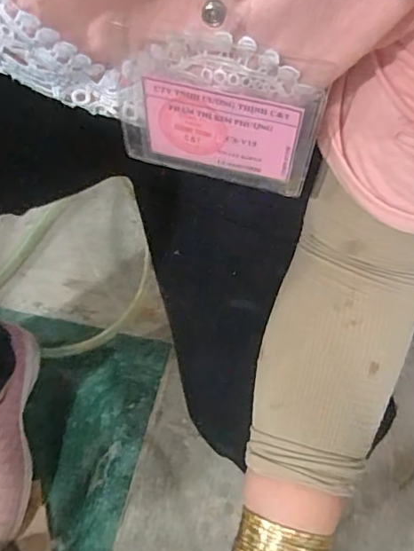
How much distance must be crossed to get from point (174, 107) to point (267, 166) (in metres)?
0.06

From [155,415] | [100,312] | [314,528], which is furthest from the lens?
[100,312]

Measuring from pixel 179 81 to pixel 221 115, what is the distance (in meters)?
0.03

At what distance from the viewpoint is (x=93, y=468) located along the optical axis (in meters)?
0.55

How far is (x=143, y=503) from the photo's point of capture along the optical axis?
0.54 meters

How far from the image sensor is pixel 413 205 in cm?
24.4

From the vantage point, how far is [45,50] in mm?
228

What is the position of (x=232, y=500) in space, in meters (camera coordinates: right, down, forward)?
(0.027, 0.242, 0.539)

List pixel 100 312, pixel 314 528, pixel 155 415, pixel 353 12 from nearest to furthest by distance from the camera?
1. pixel 353 12
2. pixel 314 528
3. pixel 155 415
4. pixel 100 312

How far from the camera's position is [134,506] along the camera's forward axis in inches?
21.15

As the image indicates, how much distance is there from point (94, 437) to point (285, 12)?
1.619 ft

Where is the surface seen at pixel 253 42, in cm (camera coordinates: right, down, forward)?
(2.0, -9.9, 21.3)

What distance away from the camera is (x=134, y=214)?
72.0 cm

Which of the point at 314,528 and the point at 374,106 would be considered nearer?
the point at 374,106

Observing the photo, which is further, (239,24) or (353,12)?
(239,24)

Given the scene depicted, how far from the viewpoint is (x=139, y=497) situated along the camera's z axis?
54.2 cm

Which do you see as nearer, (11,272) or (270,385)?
(270,385)

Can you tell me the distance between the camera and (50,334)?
0.63m

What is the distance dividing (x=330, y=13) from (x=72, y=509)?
0.52 meters

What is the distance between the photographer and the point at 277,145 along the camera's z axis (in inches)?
9.82

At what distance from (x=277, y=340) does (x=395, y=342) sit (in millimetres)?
68

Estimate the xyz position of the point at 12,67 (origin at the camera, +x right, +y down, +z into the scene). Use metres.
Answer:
(-0.093, -0.100, 0.244)

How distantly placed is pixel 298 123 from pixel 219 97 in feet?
0.13
